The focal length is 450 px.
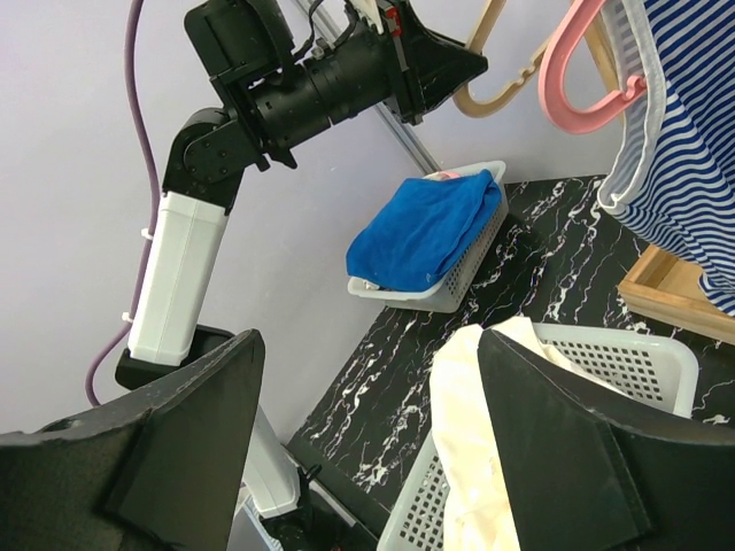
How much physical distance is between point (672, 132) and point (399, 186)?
0.80 meters

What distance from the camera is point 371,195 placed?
1.04m

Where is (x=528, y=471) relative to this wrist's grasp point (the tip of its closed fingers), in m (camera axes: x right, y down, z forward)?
(0.038, 0.024, -0.047)

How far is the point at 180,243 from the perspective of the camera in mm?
390

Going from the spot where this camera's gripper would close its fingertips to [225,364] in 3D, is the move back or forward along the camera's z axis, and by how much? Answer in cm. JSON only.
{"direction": "back", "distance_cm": 3.6}

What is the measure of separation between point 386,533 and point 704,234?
0.45 metres

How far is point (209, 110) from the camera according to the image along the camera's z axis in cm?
36.8

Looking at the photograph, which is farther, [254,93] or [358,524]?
[358,524]

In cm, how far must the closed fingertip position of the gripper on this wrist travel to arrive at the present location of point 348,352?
85.8

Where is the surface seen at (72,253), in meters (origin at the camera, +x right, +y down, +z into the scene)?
(-0.498, -0.046, 0.741)

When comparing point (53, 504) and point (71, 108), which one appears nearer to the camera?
point (53, 504)

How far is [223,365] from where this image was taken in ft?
0.37

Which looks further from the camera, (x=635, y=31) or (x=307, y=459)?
(x=307, y=459)

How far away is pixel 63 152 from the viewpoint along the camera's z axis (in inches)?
28.31

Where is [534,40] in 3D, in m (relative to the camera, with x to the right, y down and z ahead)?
(0.254, -0.375, 0.695)

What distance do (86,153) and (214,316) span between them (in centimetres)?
35.2

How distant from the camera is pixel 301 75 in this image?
0.35 meters

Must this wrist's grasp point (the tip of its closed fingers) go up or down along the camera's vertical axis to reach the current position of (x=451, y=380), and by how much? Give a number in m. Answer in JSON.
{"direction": "down", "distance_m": 0.102}

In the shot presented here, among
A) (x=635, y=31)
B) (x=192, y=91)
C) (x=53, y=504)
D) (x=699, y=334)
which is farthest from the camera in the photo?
(x=192, y=91)

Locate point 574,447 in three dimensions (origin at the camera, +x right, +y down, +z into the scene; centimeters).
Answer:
(3.6, 2.9, 7.9)

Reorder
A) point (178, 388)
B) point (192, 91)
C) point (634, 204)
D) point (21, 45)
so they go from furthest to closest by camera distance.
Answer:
1. point (192, 91)
2. point (21, 45)
3. point (634, 204)
4. point (178, 388)

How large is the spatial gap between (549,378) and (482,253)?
2.654ft

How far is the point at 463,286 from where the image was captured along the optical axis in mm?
846

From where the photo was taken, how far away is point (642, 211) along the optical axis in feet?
1.15

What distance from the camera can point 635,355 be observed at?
487mm

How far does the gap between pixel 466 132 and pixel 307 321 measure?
53.2cm

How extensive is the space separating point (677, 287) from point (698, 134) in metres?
0.36
